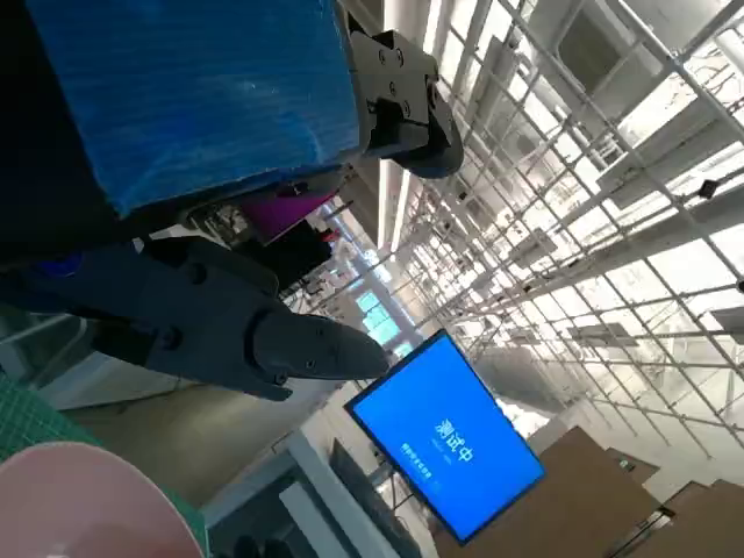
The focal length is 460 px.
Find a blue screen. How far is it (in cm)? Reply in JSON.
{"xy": [448, 446], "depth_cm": 116.5}
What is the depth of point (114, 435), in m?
1.56
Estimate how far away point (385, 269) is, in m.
5.98
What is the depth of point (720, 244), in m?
2.97
